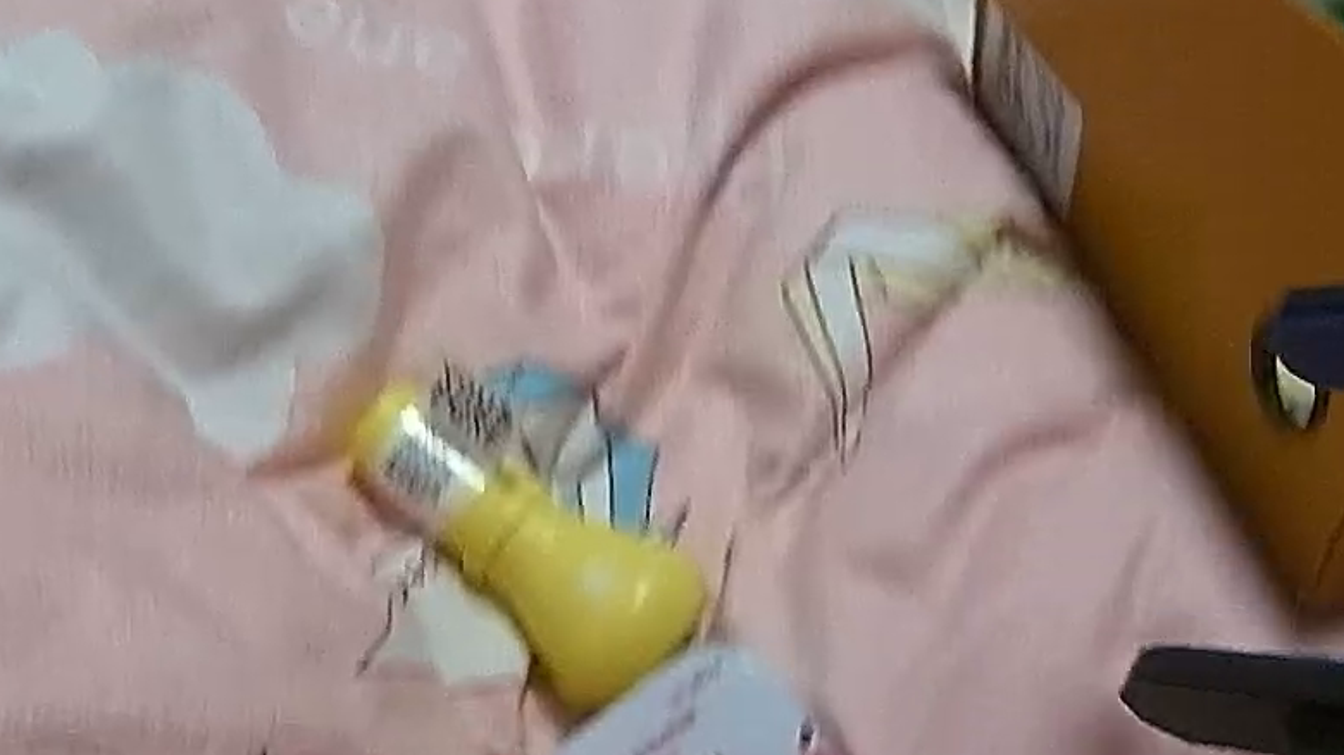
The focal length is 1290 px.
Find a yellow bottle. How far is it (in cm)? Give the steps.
Position in the image: (602, 602)
Edge pixels: (401, 384), (657, 666)
Span in the image = sqrt((657 - 401)**2 + (666 - 384)**2) = 381 px
Real span ~ 8.2 cm
Depth = focal length * real span / span in the image = 1290 * 8.2 / 381 = 27.8 cm
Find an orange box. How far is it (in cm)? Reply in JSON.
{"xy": [1224, 152], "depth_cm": 26.0}
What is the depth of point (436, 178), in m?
0.296
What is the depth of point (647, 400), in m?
0.315
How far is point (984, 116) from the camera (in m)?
0.368
